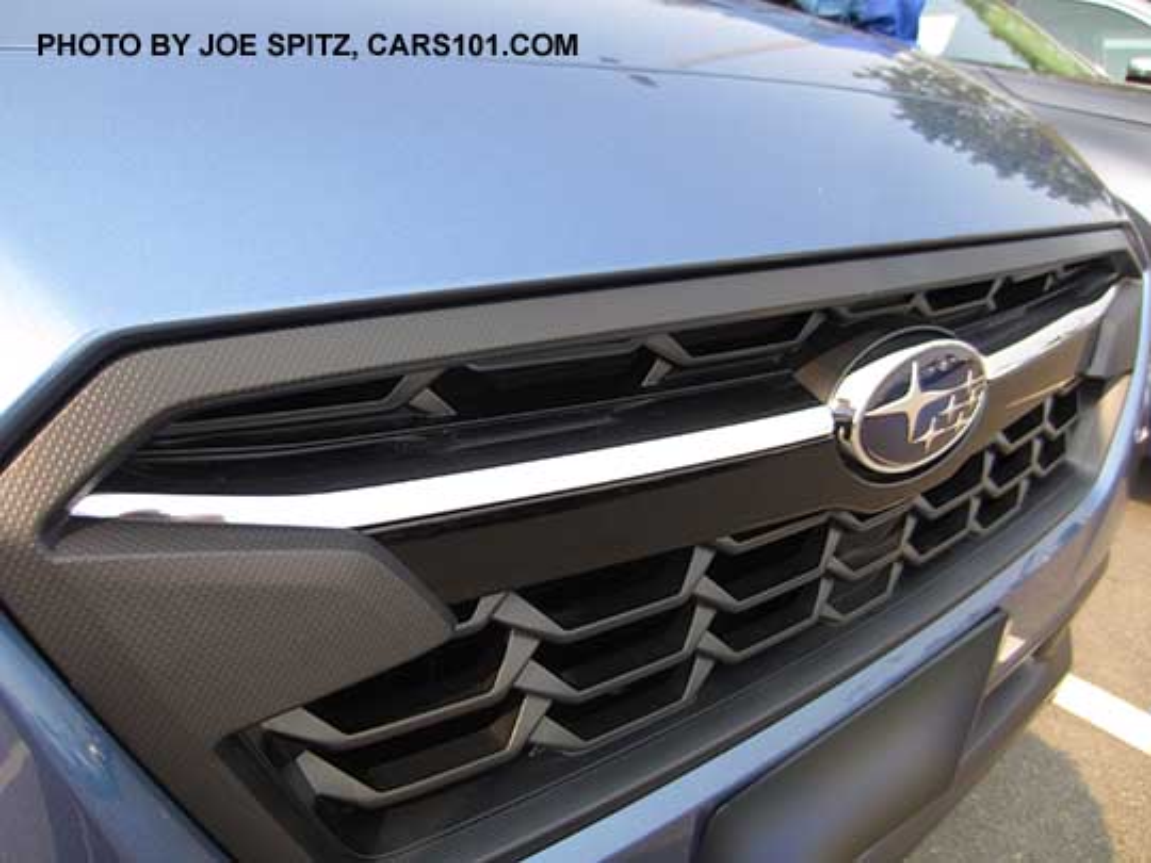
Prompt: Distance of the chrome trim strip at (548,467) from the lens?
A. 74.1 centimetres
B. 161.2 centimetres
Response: A

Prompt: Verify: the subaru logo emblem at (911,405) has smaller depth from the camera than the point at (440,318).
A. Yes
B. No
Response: B

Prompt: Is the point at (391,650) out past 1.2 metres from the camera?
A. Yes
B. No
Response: B

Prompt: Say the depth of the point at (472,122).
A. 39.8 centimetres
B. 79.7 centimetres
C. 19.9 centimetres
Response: B

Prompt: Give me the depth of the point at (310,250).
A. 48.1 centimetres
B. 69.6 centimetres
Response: B

